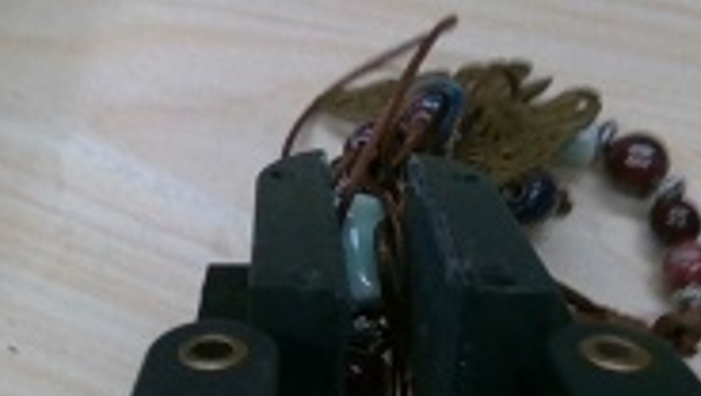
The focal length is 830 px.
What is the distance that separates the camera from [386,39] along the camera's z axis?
0.529 feet

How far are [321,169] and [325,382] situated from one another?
0.111ft

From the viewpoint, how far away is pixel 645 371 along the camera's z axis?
0.073 m

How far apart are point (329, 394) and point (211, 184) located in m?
0.074

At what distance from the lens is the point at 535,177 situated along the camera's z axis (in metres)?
0.123

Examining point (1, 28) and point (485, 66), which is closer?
point (485, 66)

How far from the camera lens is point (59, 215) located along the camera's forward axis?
0.145 m

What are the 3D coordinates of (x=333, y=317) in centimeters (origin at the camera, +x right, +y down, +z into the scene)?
(-0.2, 1.1, 7.9)

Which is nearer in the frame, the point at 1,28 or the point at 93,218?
the point at 93,218

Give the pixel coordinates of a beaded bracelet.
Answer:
(683, 222)

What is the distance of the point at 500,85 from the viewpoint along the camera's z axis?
128 mm

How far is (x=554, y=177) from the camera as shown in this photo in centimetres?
13.1

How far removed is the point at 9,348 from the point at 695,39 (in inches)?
5.30

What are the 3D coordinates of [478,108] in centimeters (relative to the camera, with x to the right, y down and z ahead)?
(1.9, -1.3, 12.5)

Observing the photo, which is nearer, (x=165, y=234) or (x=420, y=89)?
(x=420, y=89)

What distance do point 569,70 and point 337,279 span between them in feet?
0.300

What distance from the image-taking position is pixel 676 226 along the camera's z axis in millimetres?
136

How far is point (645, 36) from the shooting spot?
159mm
